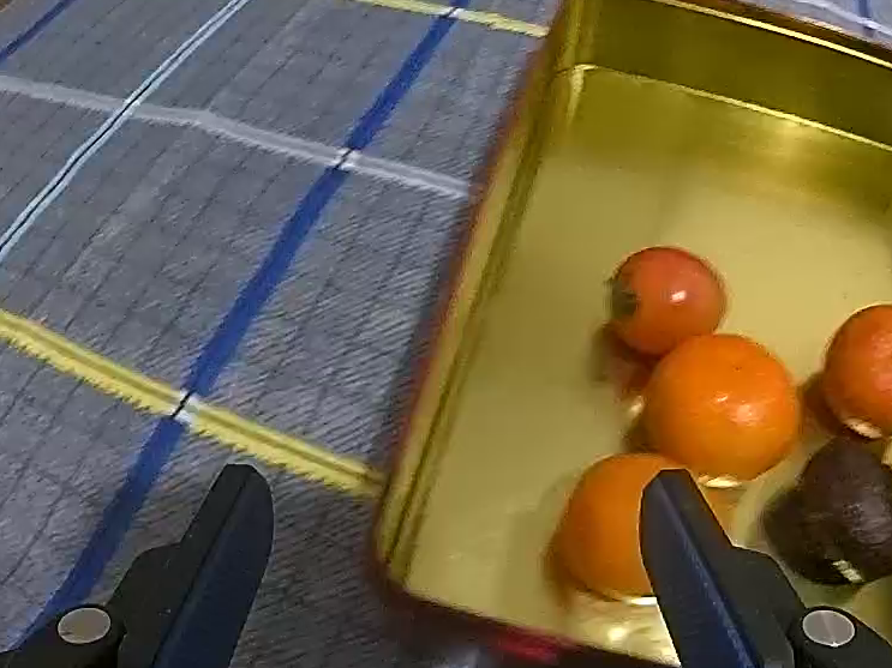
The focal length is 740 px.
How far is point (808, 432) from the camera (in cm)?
19.7
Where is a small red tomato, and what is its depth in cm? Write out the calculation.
Position in the image: (665, 294)
Endpoints: (610, 321), (715, 272)
Size in the image = √((715 - 610)² + (321 - 272)²) = 116 px
True size ≈ 3.3 cm
Distance = focal length × true size / size in the image = 740 × 3.3 / 116 = 21.1 cm
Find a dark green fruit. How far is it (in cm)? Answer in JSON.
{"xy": [845, 522], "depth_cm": 15.1}
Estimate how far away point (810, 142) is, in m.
0.275
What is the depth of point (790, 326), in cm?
22.0
